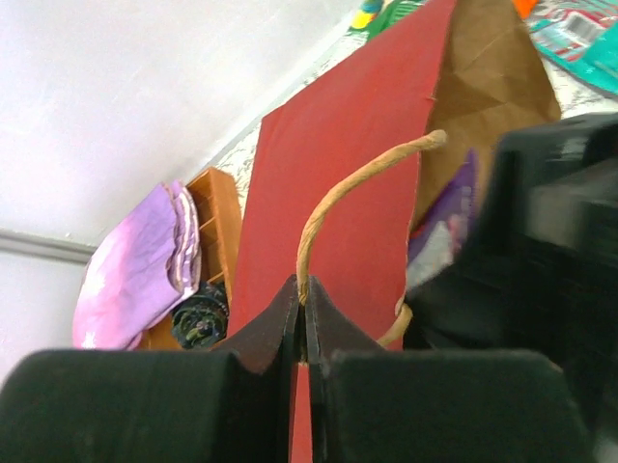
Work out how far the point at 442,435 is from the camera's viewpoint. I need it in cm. 3.0 cm
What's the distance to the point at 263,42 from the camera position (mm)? 519 mm
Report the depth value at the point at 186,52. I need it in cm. 49.4 cm
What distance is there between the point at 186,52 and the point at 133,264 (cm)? 30.2 cm
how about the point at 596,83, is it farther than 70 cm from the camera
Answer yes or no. No
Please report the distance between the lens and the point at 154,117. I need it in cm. 55.5 cm
